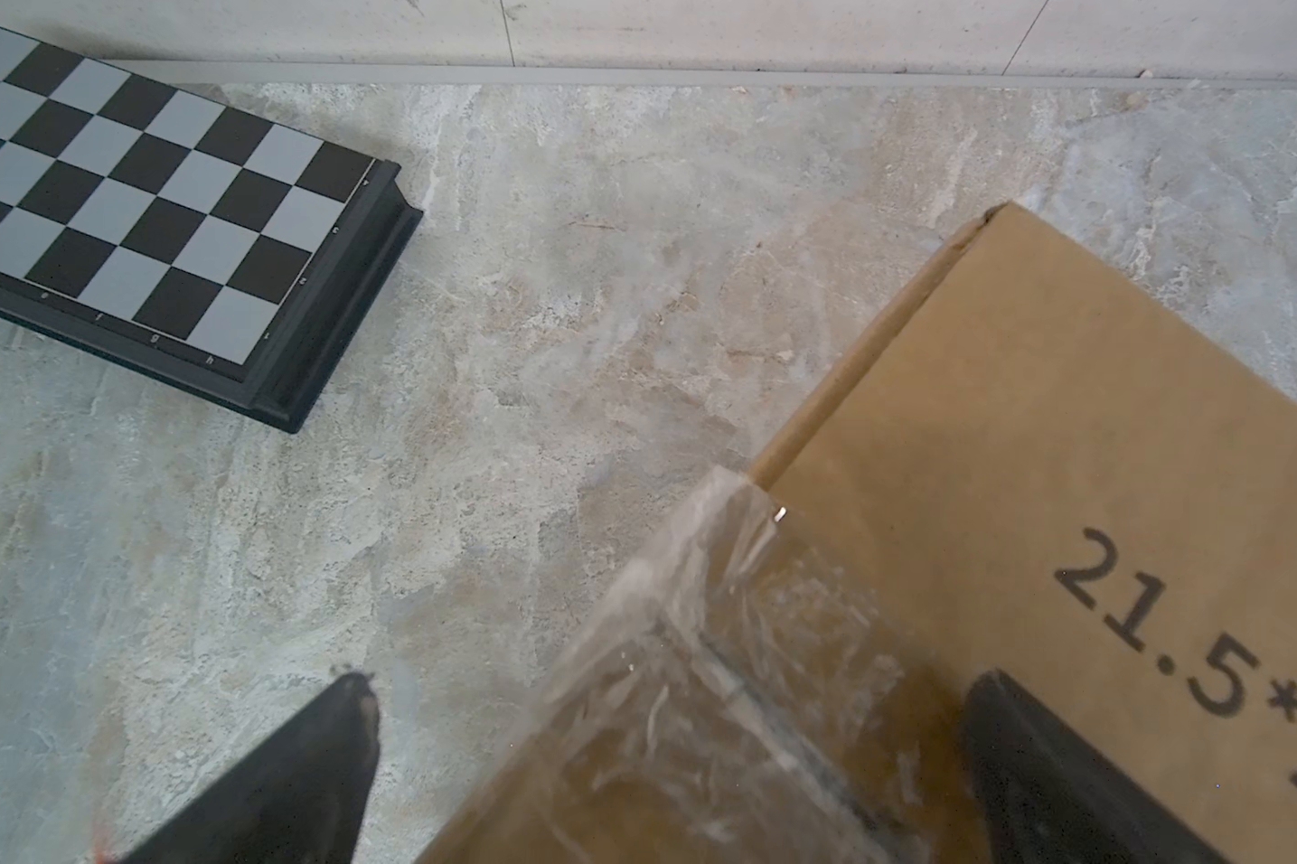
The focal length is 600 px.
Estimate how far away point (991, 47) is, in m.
0.401
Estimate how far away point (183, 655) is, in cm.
24.8
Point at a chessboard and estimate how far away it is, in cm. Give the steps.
Location: (187, 237)
Opposite edges: (61, 338), (162, 83)
Size in the image = √((162 − 61)² + (338 − 83)²) = 274 px
Physical size ≈ 13.0 cm
Distance from the camera = focal length × physical size / size in the image = 600 × 13.0 / 274 = 28.5 cm
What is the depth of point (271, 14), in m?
0.362
